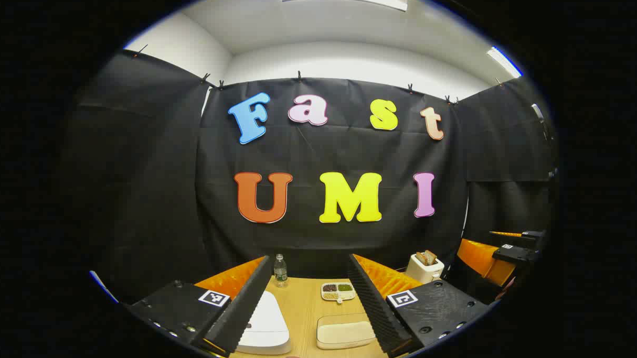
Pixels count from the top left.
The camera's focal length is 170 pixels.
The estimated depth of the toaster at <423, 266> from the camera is 49.9cm.
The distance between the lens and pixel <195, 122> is 69.3cm.
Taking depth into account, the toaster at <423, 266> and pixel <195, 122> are 136.9cm apart.
